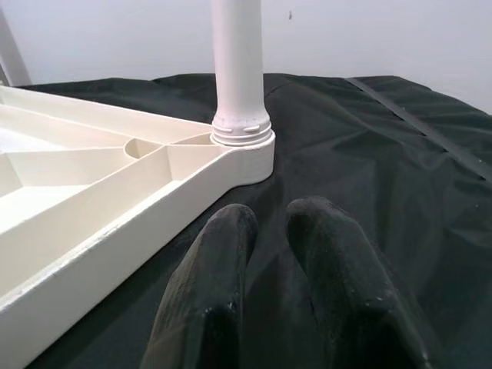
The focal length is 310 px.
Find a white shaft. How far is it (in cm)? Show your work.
Pixel: (241, 121)
Opposite edges: (216, 73), (262, 73)
Apparent size = 262 − 216 = 46 px
Real size ≈ 3.2 cm
Distance from the camera = focal length × real size / apparent size = 310 × 3.2 / 46 = 21.6 cm
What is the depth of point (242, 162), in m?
0.226
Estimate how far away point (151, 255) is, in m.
0.171
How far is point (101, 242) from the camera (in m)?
0.134
